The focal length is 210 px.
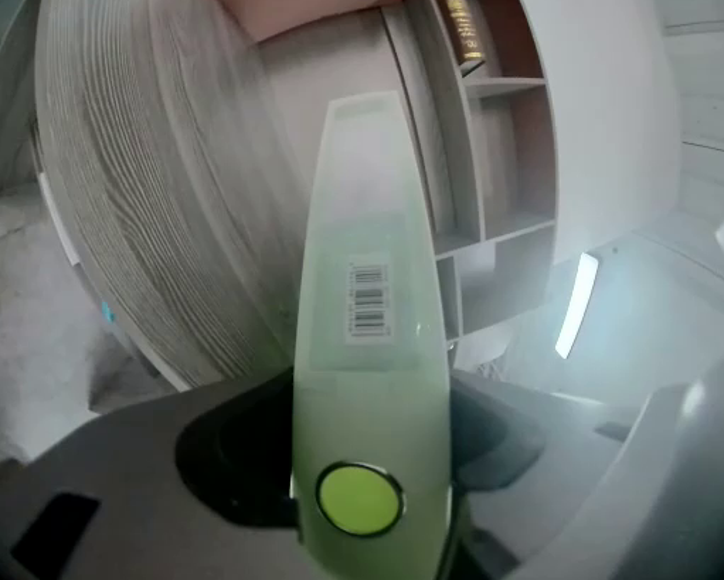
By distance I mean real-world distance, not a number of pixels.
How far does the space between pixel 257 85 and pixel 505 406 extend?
481mm

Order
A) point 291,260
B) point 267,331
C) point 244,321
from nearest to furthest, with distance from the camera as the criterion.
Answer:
1. point 244,321
2. point 267,331
3. point 291,260

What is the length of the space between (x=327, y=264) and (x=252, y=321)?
10.1cm

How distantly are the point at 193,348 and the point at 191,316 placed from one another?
0.017 m

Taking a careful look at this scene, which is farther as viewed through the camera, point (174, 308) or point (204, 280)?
point (204, 280)

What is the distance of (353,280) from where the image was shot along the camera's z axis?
9.7 cm

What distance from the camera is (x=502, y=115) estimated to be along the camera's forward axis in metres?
0.363

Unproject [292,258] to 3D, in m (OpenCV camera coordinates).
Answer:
(-0.094, -0.041, 0.278)

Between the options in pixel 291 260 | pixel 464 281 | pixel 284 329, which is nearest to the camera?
pixel 284 329

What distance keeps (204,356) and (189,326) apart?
1.9 centimetres

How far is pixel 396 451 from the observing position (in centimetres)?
7.4

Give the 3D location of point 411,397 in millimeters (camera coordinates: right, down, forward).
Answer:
(19, 42, 78)

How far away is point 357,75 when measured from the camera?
0.319 meters

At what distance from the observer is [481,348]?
3.071 ft

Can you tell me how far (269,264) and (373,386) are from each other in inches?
7.02

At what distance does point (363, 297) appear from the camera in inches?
3.75

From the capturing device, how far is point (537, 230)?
0.446 metres

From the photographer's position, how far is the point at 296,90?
0.327 meters

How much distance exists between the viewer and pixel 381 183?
11.1cm

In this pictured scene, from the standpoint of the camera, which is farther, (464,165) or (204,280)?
(464,165)

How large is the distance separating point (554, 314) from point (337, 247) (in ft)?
9.986

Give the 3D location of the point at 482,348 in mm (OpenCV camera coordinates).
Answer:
(570, 286, 938)

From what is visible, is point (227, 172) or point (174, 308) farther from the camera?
point (227, 172)
